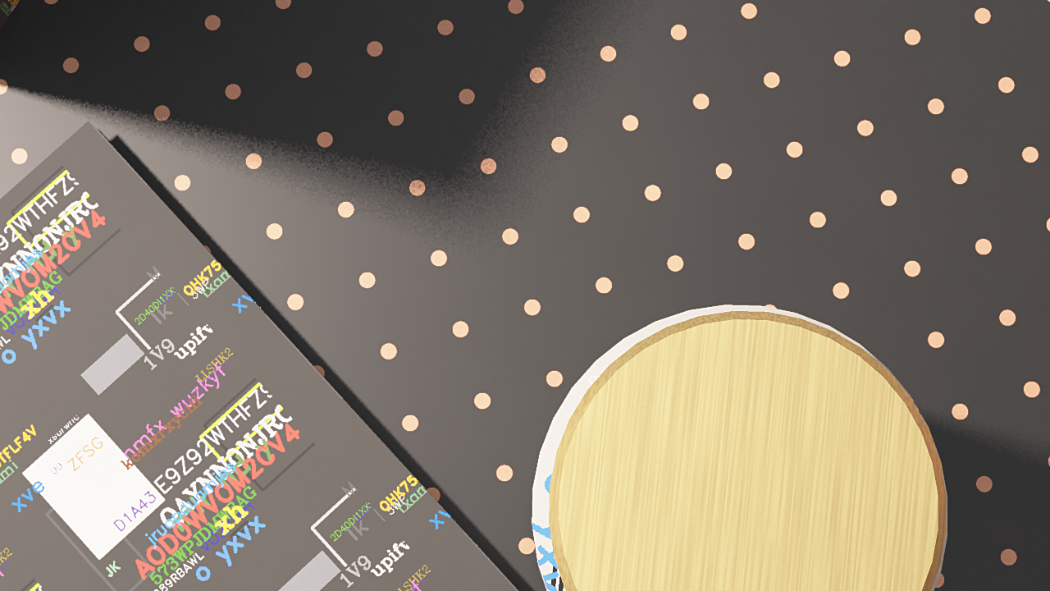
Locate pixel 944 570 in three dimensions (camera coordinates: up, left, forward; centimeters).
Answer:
(-7.1, -10.8, 57.4)

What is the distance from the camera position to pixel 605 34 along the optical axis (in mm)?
593

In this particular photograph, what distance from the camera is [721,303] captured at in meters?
0.583

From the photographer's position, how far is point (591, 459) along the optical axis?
0.456 meters

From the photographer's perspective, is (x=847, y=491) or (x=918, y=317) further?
(x=918, y=317)

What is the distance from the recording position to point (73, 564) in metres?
0.565

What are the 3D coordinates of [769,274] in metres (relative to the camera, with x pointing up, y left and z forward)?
(0.005, -0.064, 0.584)

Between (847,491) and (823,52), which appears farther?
(823,52)

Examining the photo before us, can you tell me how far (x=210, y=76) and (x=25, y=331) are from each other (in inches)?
3.26

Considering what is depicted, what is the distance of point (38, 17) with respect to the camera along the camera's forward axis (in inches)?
23.41

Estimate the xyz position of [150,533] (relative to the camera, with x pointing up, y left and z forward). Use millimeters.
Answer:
(-60, 95, 566)

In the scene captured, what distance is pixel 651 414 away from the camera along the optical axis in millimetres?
457

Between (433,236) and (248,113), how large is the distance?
5.9cm

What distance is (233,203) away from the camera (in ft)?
1.928

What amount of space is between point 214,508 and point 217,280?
0.058 meters

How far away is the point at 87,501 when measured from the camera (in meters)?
0.567

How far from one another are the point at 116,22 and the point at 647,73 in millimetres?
142

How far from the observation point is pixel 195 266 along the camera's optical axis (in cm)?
57.4

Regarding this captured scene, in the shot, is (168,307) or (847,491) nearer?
(847,491)

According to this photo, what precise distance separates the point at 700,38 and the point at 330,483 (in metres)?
0.152

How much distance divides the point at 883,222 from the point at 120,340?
7.88 inches
